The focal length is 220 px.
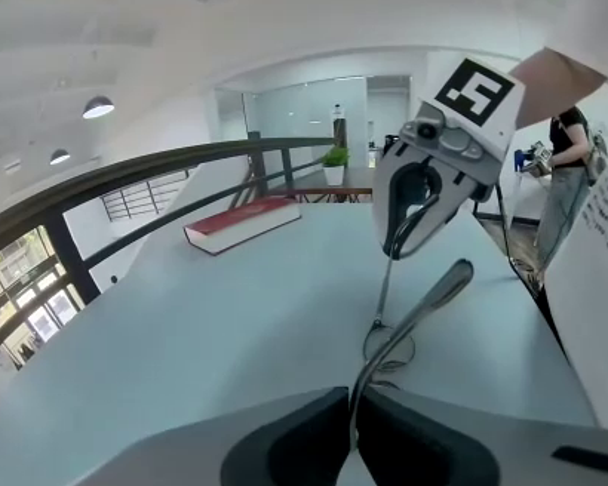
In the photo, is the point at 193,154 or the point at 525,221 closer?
the point at 193,154

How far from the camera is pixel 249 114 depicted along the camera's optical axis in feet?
16.325

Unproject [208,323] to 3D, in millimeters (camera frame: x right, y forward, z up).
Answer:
(-134, 291, -106)

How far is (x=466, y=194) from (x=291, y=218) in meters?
0.507

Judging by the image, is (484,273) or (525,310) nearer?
(525,310)

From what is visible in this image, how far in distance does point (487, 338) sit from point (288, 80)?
5.775m

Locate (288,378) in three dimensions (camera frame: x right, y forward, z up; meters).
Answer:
(-0.019, 0.191, -0.128)

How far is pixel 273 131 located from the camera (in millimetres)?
5220

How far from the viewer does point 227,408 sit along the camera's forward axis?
17.1 centimetres

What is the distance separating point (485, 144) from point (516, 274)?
10.41 inches

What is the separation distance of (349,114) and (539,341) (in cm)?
547.3

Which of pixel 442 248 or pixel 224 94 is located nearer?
pixel 442 248

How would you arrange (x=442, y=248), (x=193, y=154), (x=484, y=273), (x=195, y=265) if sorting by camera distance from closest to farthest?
(x=484, y=273) → (x=442, y=248) → (x=195, y=265) → (x=193, y=154)

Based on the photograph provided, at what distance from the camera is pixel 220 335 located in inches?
10.45

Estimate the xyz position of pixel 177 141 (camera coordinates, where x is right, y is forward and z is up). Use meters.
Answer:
(-2.466, 4.109, 1.982)

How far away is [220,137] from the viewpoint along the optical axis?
4403 millimetres

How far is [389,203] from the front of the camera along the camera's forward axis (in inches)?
8.04

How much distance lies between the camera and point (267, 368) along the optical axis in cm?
20.7

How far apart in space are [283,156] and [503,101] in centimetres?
166.6

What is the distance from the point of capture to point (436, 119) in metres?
0.161

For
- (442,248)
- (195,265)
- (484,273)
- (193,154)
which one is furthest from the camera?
(193,154)

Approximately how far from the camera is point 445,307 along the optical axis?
232mm

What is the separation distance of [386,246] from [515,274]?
27.1 centimetres
